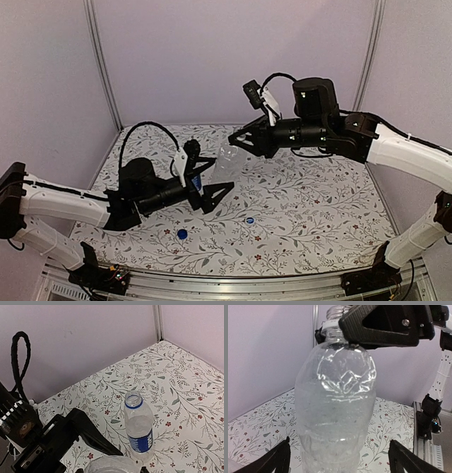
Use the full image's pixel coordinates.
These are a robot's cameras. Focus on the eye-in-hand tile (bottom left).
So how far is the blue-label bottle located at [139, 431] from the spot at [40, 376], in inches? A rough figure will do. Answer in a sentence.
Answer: The estimated distance from the spot at [40, 376] to the blue-label bottle located at [139, 431] is 21 in.
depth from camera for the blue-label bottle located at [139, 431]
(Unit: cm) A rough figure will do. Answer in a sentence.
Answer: The distance between the lens and the blue-label bottle located at [139, 431] is 29 cm.
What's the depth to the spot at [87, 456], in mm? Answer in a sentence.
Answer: Measured from the camera, the spot at [87, 456] is 448 mm away.
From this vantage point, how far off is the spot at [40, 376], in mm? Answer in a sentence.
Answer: The spot at [40, 376] appears at a camera distance of 665 mm.
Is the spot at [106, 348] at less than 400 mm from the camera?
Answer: no
